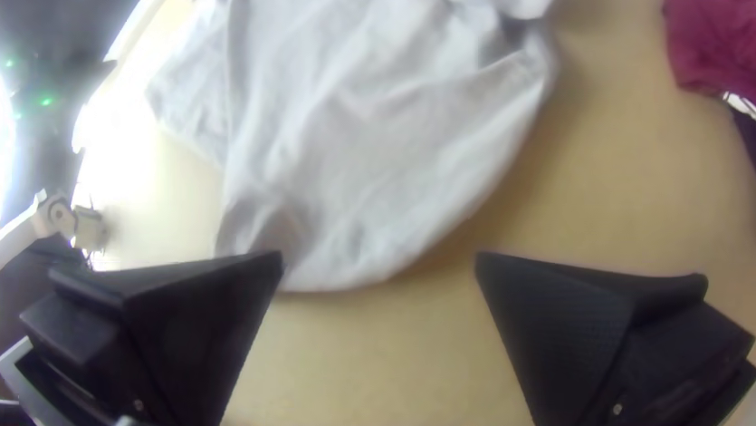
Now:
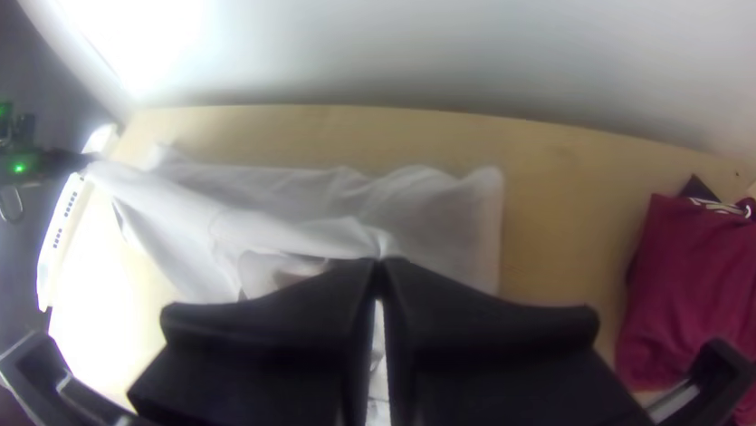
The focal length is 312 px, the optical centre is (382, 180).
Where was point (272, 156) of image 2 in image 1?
out of view
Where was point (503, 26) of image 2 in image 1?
out of view
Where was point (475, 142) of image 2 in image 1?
out of view
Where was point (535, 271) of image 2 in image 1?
out of view
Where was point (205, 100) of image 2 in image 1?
out of view
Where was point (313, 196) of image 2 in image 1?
out of view
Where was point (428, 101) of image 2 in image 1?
out of view
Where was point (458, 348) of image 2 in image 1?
on the gripper
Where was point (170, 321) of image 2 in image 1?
on the gripper
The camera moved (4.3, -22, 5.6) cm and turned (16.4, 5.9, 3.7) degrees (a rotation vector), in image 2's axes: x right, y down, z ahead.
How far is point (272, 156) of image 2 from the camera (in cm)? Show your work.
Same point in image 1: out of view, so can't triangulate
Estimated depth ≈ 38.2 cm
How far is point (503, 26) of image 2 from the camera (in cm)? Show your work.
Same point in image 1: out of view, so can't triangulate
Estimated depth ≈ 32.3 cm
